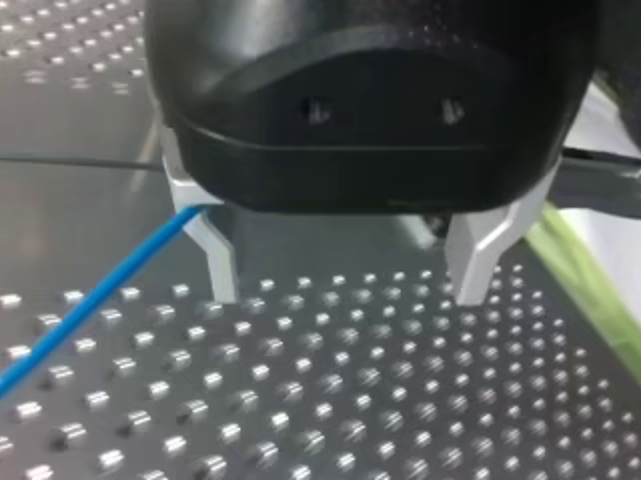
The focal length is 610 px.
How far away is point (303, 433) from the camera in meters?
0.217

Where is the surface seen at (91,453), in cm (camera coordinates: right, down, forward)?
(-6.8, 6.3, 17.6)

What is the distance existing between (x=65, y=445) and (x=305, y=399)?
8.7cm

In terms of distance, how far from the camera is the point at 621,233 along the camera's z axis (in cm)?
47.8

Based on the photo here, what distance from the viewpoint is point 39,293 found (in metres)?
0.204

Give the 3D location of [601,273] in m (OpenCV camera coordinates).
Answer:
(0.189, 0.022, 0.416)

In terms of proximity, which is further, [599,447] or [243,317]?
[599,447]

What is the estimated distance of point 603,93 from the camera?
778 mm

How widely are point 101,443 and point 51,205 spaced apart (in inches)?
3.88

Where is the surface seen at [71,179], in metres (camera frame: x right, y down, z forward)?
(-0.101, -0.025, 0.246)

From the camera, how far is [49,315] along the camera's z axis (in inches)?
7.88

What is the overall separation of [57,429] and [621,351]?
31.6 centimetres

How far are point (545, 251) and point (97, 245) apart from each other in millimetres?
287

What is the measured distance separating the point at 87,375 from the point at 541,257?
0.298 metres

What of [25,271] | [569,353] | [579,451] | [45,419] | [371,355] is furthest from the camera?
[569,353]

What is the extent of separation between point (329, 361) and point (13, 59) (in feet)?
0.652

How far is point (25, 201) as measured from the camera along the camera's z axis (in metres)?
0.227

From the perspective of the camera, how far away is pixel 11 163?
0.237 m

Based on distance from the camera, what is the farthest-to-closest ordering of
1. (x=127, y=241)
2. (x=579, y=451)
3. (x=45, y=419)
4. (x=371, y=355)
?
(x=579, y=451) > (x=371, y=355) > (x=127, y=241) > (x=45, y=419)

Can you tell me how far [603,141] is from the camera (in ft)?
2.093

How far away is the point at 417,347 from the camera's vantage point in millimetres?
278

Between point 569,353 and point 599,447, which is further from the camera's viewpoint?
point 569,353

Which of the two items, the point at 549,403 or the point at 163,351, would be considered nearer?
the point at 163,351
